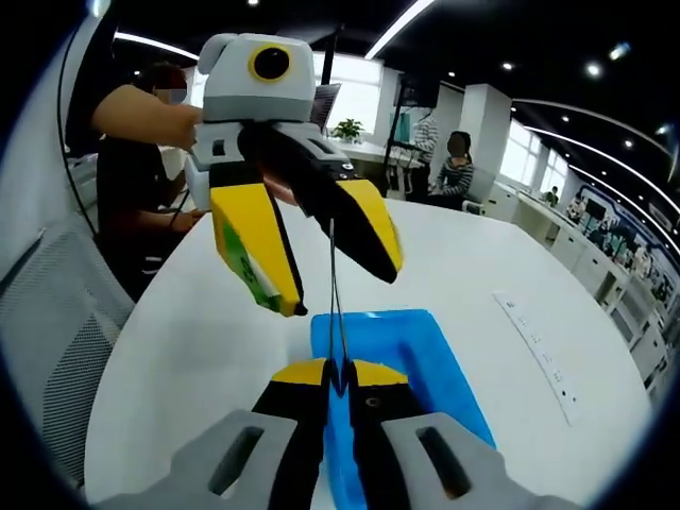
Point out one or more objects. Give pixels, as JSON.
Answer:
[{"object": "tweezers", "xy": [333, 255]}]

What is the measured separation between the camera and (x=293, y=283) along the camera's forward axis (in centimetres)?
6.8

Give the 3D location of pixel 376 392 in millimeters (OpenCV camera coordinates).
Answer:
(14, 52, 76)

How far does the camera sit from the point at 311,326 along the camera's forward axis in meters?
0.186

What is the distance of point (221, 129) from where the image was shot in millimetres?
102

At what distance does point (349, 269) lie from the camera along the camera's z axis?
0.348m

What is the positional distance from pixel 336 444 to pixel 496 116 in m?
4.648

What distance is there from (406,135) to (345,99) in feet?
8.814

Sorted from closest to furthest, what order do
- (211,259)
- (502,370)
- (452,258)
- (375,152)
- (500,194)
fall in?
(502,370) < (211,259) < (452,258) < (375,152) < (500,194)

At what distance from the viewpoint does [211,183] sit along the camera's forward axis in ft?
0.240

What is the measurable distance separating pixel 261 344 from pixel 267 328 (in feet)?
0.073

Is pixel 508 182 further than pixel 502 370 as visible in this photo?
Yes

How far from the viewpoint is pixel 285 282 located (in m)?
0.067

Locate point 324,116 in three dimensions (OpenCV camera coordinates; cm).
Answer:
(-5.6, -48.0, 64.4)

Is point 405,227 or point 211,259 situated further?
point 405,227

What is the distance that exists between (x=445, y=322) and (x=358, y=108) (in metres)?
4.264

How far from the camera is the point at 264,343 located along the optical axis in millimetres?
214

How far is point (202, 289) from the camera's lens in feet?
0.851
